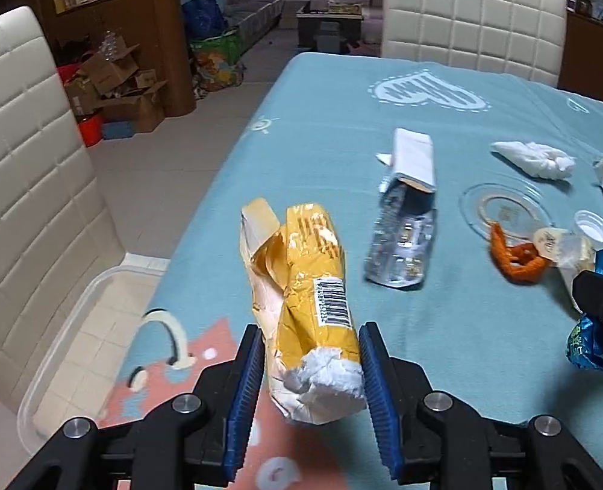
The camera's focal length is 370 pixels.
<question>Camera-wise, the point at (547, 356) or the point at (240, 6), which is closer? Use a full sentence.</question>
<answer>Comparing how far the point at (547, 356) and the point at (240, 6) are from the camera, the nearer is the point at (547, 356).</answer>
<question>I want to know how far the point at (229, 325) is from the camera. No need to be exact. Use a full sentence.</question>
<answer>The picture puts the point at (229, 325) at a depth of 8 inches.</answer>
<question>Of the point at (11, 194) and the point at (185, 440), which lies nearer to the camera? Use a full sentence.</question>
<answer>When the point at (11, 194) and the point at (185, 440) are compared by distance to the camera, the closer is the point at (185, 440).</answer>
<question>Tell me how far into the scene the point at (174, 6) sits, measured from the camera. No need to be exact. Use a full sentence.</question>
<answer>Measured from the camera, the point at (174, 6) is 69 inches away.</answer>
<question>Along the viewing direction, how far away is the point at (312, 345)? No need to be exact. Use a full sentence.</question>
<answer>As far as I can tell, the point at (312, 345) is 4 inches from the camera.</answer>
